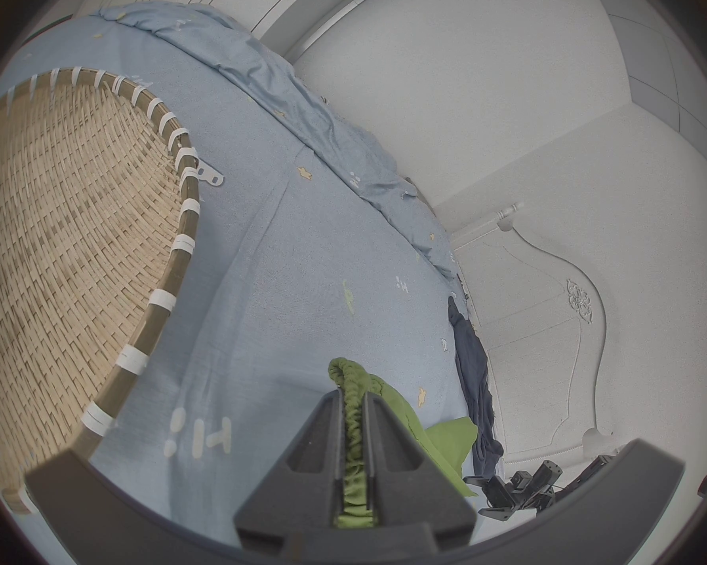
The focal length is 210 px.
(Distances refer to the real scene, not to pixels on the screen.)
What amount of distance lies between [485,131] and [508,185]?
17.03 inches

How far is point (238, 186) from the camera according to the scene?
213 mm

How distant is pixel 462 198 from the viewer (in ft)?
4.950

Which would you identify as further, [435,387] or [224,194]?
[435,387]

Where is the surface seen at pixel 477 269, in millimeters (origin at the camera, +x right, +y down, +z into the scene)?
(729, -81, 1099)

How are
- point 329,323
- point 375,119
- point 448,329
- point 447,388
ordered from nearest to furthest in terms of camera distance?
point 329,323 < point 447,388 < point 448,329 < point 375,119

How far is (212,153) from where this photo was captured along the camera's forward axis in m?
0.199

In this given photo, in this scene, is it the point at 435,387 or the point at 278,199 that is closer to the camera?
the point at 278,199

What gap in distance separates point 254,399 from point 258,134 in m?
0.382

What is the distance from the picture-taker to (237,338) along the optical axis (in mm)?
151

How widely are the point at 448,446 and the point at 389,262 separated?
37.0 centimetres

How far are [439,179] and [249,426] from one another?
183.1 centimetres

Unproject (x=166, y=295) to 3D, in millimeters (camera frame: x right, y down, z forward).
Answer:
(-76, 5, 66)

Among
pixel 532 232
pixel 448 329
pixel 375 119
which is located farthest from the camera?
pixel 375 119

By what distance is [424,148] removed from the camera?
51.19 inches

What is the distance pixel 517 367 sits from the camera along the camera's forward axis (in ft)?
2.391

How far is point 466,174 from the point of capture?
1437 mm

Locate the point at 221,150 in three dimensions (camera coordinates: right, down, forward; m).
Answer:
(-0.171, -0.173, 0.211)

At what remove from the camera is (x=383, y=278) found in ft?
1.306

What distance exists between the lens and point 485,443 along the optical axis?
0.477 metres

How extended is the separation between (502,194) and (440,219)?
0.520 m

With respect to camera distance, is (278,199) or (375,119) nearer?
(278,199)

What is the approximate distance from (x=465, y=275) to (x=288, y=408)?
4.032 ft
